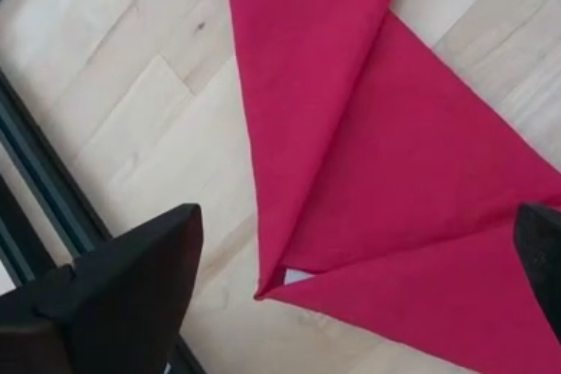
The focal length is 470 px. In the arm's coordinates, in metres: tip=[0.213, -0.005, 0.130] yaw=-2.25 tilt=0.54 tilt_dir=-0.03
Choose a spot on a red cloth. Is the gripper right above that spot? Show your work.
Red cloth: at (397, 171)
Going straight down, the gripper lands at: (433, 202)
Offset right in the image ≈ -0.018 m
Offset up in the image ≈ 0.016 m
Image right, in the arm's axes = (cos(yaw), sin(yaw)) = (cos(-2.25), sin(-2.25)) = (-0.628, -0.778)
Image up, in the arm's axes = (-sin(yaw), cos(yaw)) = (0.778, -0.628)
Move = offset right · image right + offset up · image up = -0.018 · (-0.628, -0.778) + 0.016 · (0.778, -0.628) = (0.024, 0.004) m
New position = tip + move = (0.213, -0.005) + (0.024, 0.004) = (0.237, -0.001) m
Length of the move = √(0.024² + 0.004²) = 0.024 m
Lined up (within 0.02 m)? 0.024 ≥ 0.02, so no
